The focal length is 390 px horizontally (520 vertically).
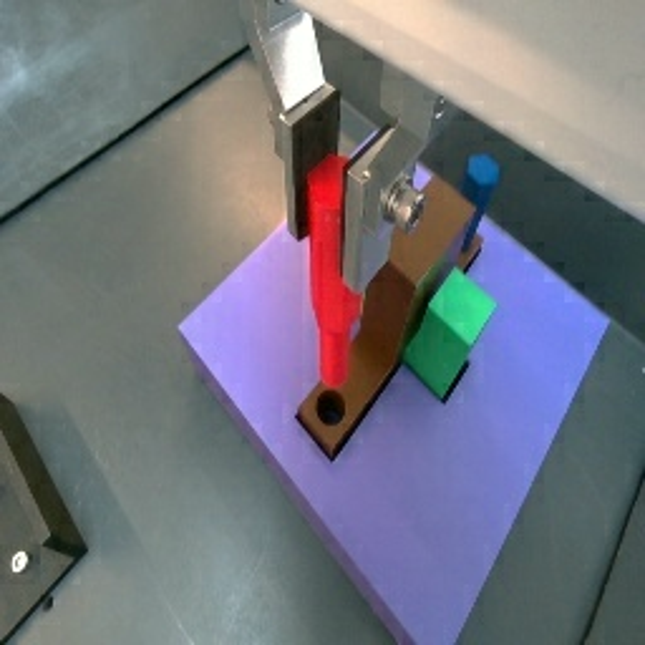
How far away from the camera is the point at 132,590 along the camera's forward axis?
265 mm

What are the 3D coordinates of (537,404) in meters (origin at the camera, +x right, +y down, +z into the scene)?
(0.152, 0.042, 0.267)

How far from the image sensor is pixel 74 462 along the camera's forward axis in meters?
0.298

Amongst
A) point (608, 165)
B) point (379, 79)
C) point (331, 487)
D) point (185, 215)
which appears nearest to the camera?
point (608, 165)

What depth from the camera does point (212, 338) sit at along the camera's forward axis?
0.281 meters

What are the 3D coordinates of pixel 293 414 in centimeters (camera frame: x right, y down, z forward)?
(-1.4, 4.6, 26.1)

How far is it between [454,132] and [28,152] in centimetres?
42.9

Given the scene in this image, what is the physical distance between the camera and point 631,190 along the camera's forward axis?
2.28 inches

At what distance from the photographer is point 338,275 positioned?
0.157m

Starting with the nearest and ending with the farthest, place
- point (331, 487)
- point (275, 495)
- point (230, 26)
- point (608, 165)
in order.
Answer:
point (608, 165)
point (331, 487)
point (275, 495)
point (230, 26)

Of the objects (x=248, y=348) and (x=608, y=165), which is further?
(x=248, y=348)

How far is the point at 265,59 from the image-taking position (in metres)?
0.121

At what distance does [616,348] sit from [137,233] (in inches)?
17.85

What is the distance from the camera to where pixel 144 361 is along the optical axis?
332 millimetres

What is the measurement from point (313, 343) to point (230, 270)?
0.421ft

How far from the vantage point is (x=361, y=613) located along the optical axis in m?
0.263

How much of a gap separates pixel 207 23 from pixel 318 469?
437 millimetres

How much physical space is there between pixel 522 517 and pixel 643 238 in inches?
7.72

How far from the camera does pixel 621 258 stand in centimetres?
33.2

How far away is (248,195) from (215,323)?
0.520 ft

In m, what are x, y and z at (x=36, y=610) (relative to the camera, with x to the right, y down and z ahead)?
(-0.185, 0.144, 0.259)

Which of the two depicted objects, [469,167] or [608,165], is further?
[469,167]

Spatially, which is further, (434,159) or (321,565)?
(434,159)
